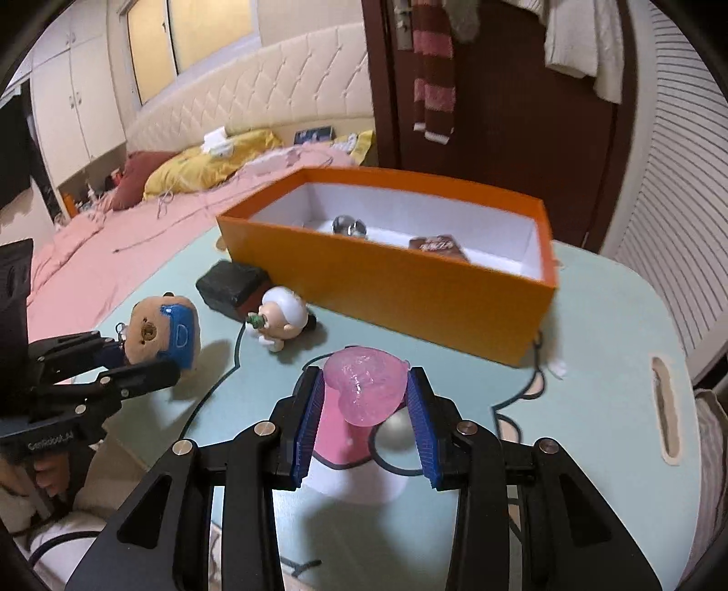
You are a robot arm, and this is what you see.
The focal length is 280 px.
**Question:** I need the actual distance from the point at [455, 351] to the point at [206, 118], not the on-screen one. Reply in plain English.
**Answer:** Best guess: 1.400 m.

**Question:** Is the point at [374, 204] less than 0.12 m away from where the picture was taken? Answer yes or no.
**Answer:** no

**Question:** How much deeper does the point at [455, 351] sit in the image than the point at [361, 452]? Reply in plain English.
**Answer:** The point at [455, 351] sits 0.041 m further back.

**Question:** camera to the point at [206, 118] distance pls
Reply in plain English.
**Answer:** The depth is 0.929 m.

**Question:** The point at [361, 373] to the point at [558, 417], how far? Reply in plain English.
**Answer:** Roughly 0.123 m in a straight line.

